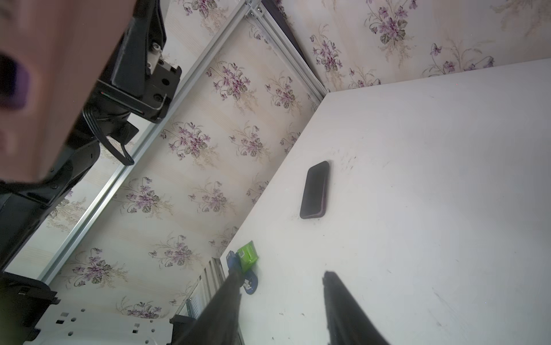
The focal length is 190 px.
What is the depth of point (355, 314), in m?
0.067
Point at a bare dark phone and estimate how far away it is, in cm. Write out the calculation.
Pixel: (312, 207)
Edges: (312, 218), (317, 164)
Apparent span = sqrt((317 - 312)**2 + (218 - 164)**2) = 54 px
Physical span ~ 14.7 cm
Depth = focal length * physical span / apparent span = 190 * 14.7 / 54 = 51.7 cm
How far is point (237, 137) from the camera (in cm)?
69.5
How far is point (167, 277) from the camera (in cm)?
67.6
